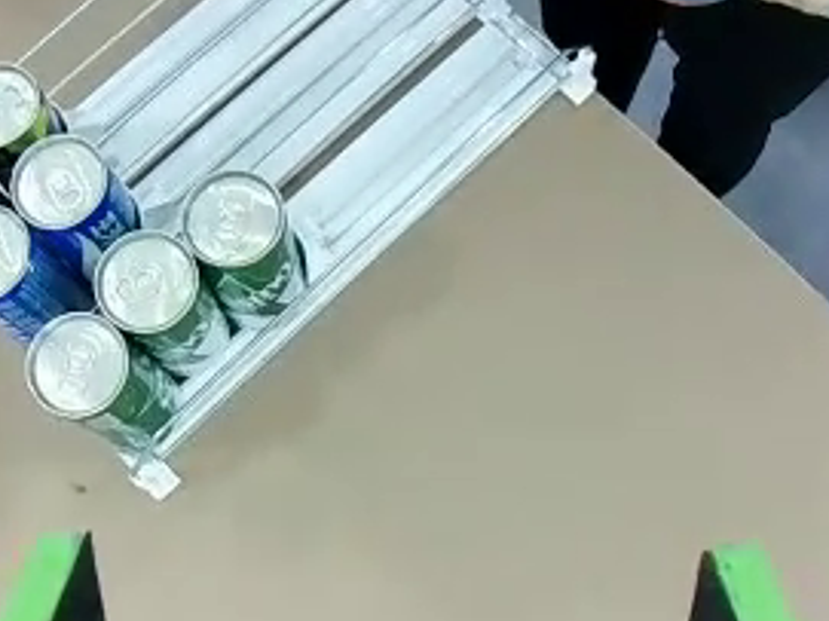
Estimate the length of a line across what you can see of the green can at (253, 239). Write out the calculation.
Actual size ≈ 4.6 cm
Endpoints: (203, 266), (287, 223)
Size in pixels = √((287 - 203)² + (266 - 223)²) = 94 px
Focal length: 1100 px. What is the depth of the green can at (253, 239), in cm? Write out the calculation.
Distance from the camera = focal length × actual size / size in pixels = 1100 × 4.6 / 94 = 53.8 cm
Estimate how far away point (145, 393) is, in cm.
56.0
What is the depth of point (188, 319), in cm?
54.2
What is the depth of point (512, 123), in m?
0.691
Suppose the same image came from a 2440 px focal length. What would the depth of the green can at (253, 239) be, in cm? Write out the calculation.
Distance from the camera = focal length × actual size / size in pixels = 2440 × 4.6 / 94 = 119.4 cm
